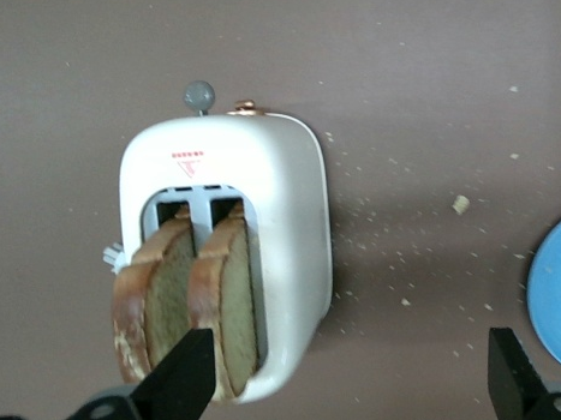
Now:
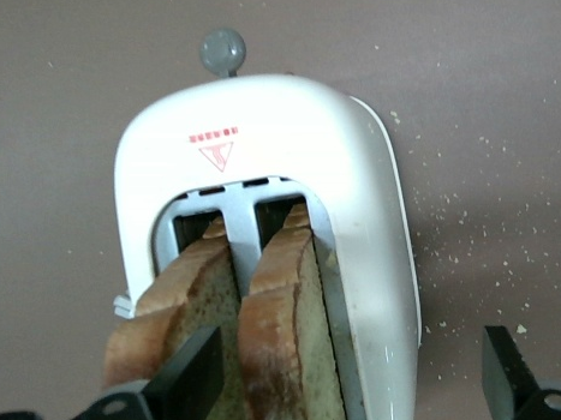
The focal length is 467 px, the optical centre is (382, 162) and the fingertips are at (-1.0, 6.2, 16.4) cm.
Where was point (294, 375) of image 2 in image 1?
[217, 303]
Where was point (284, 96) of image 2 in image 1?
[235, 135]
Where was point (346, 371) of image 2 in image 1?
[259, 309]
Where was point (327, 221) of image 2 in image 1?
[255, 216]
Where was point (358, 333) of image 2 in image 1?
[267, 287]
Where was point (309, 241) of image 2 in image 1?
[241, 228]
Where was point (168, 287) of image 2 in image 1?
[151, 248]
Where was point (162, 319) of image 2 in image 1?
[147, 267]
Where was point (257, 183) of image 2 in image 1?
[213, 187]
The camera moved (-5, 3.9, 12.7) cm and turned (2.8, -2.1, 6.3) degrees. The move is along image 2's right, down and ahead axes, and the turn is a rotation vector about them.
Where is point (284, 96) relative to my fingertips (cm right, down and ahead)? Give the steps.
In image 1: (235, 135)
Lens distortion: small
Without the rotation = (235, 135) rotated by (-2.8, 2.1, -6.3) degrees = (253, 173)
Parallax in y = 173 - 96 = 77 px
Pixels from centre = 173 - 162 = 11 px
Depth = (focal length · move down - pixels from centre · move ahead) / parallax = (467 · 3.9 - 11 · 12.7) / 77 = (1821.3 - 139.7) / 77 = 1681.6 / 77 = 21.8 cm
Right of the camera = (x - centre x) · depth / focal length = (284 - 382) · 21.8 / 467 = -4.6 cm
Down from the camera = (y - centre y) · depth / focal length = (96 - 162) · 21.8 / 467 = -3.1 cm
From the fingertips = (right, down, depth) - fingertips = (-4.6, -3.1, 21.8) - (-1.0, 6.2, 16.4) = (-3.6, -9.3, 5.4) cm
Would closing now pinch that exact spot? no
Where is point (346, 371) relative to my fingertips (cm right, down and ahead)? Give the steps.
In image 1: (259, 309)
Lens distortion: small
Without the rotation = (259, 309) rotated by (-2.8, 2.1, -6.3) degrees = (293, 345)
Parallax in x = 293 - 346 = -53 px
Pixels from centre = 293 - 382 = -89 px
Depth = (focal length · move right - pixels from centre · move ahead) / parallax = (467 · (-5) - (-89) · 12.7) / (-53) = (-2335 - (-1130.3)) / (-53) = -1204.7 / (-53) = 22.7 cm
Right of the camera = (x - centre x) · depth / focal length = (346 - 382) · 22.7 / 467 = -1.7 cm
Down from the camera = (y - centre y) · depth / focal length = (371 - 162) · 22.7 / 467 = 10.2 cm
From the fingertips = (right, down, depth) - fingertips = (-1.7, 10.2, 22.7) - (-1.0, 6.2, 16.4) = (-0.7, 4.0, 6.3) cm
Would closing now pinch that exact spot? no
